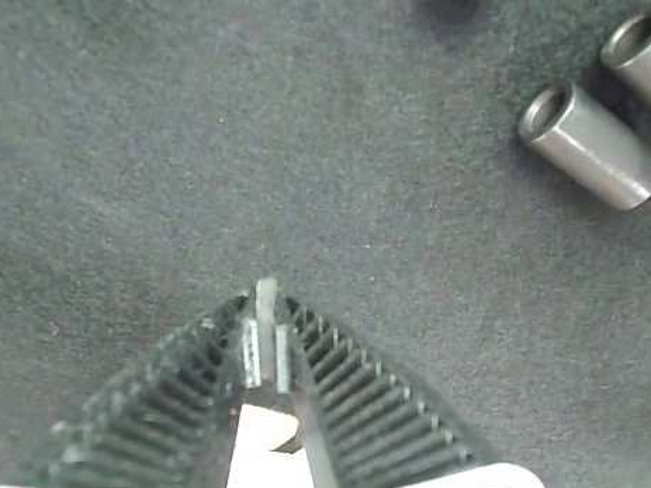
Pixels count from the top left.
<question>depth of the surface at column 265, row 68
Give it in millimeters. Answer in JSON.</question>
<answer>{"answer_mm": 143}</answer>
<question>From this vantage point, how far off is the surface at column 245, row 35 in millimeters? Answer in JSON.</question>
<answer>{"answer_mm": 139}</answer>
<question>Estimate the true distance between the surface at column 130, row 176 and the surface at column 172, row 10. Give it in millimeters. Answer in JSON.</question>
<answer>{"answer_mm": 43}</answer>
